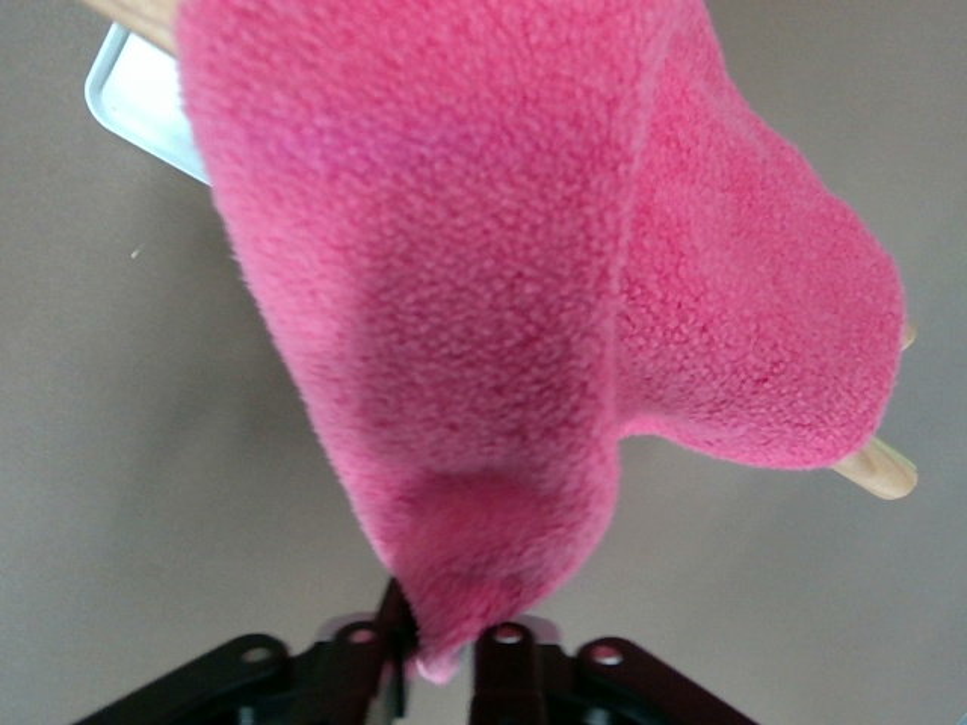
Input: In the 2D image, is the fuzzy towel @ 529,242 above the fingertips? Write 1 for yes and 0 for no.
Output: 1
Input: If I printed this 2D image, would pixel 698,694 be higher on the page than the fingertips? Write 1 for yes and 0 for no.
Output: 0
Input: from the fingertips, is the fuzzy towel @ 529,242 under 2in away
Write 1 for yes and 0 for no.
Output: 0
